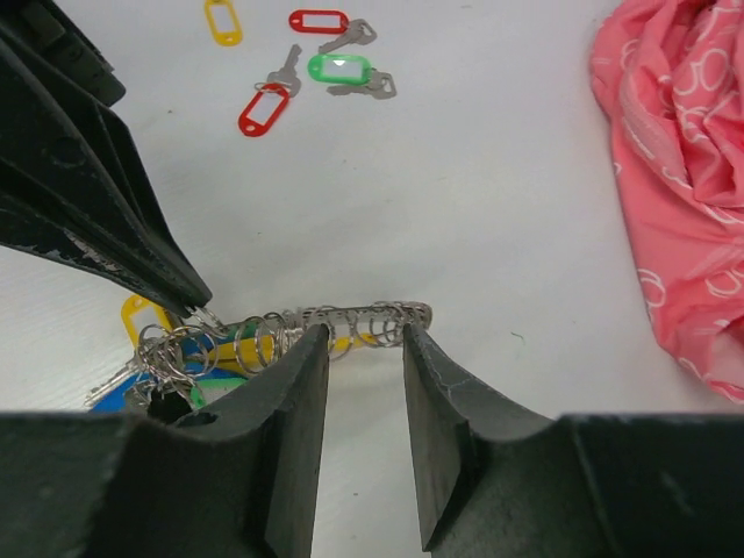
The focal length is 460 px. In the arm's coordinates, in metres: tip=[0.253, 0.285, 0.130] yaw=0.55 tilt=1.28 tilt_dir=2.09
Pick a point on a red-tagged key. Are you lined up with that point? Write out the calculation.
Red-tagged key: pixel (270, 101)
Where the gripper would land if it went straight down: (340, 390)
Offset right in the picture: about -0.056 m
Offset up in the picture: about 0.205 m
Picture right, in the arm's axes = (cos(yaw), sin(yaw)) = (cos(0.55), sin(0.55)) = (0.853, 0.523)
Picture up, in the arm's axes = (-sin(yaw), cos(yaw)) = (-0.523, 0.853)
Move = offset right * picture right + offset up * picture up = -0.056 * (0.853, 0.523) + 0.205 * (-0.523, 0.853) = (-0.155, 0.146) m
Target = tip + move = (0.253, 0.285) + (-0.155, 0.146) = (0.098, 0.431) m
Length of the move = sqrt((-0.155)^2 + 0.146^2) = 0.213 m
Lined up (within 0.02 m)? 0.213 >= 0.02, so no
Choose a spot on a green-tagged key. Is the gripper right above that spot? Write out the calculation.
Green-tagged key: pixel (331, 69)
Where the gripper would land if it went straight down: (340, 390)
Offset right in the picture: about -0.013 m
Offset up in the picture: about 0.239 m
Picture right, in the arm's axes = (cos(yaw), sin(yaw)) = (cos(0.55), sin(0.55)) = (0.853, 0.523)
Picture up, in the arm's axes = (-sin(yaw), cos(yaw)) = (-0.523, 0.853)
Move = offset right * picture right + offset up * picture up = -0.013 * (0.853, 0.523) + 0.239 * (-0.523, 0.853) = (-0.136, 0.197) m
Target = tip + move = (0.253, 0.285) + (-0.136, 0.197) = (0.117, 0.482) m
Length of the move = sqrt((-0.136)^2 + 0.197^2) = 0.239 m
Lined up (within 0.02 m)? 0.239 >= 0.02, so no
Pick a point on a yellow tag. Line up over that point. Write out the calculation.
Yellow tag: pixel (234, 35)
Where the gripper would land if it went straight down: (340, 390)
Offset right in the picture: about -0.090 m
Offset up in the picture: about 0.267 m
Picture right, in the arm's axes = (cos(yaw), sin(yaw)) = (cos(0.55), sin(0.55)) = (0.853, 0.523)
Picture up, in the arm's axes = (-sin(yaw), cos(yaw)) = (-0.523, 0.853)
Move = offset right * picture right + offset up * picture up = -0.090 * (0.853, 0.523) + 0.267 * (-0.523, 0.853) = (-0.216, 0.181) m
Target = tip + move = (0.253, 0.285) + (-0.216, 0.181) = (0.037, 0.466) m
Length of the move = sqrt((-0.216)^2 + 0.181^2) = 0.282 m
Already lined up (within 0.02 m)? 0.282 >= 0.02, so no
